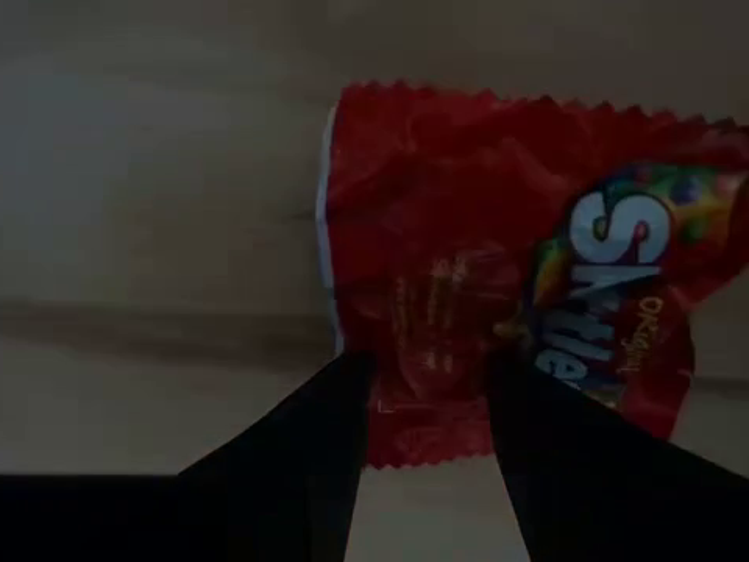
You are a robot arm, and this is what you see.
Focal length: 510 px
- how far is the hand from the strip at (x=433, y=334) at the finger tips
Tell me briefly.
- My estimate: 0.6 inches.
